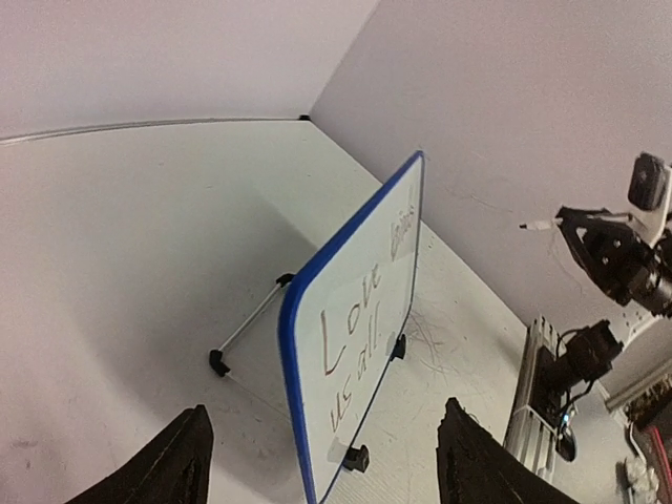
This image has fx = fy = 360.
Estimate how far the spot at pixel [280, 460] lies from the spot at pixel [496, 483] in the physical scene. 253 millimetres
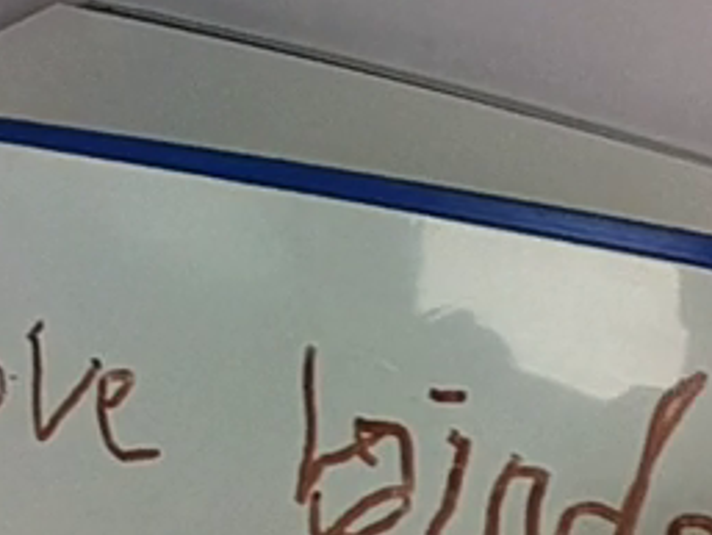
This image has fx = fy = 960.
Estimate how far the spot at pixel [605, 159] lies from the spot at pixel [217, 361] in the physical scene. 436 millimetres
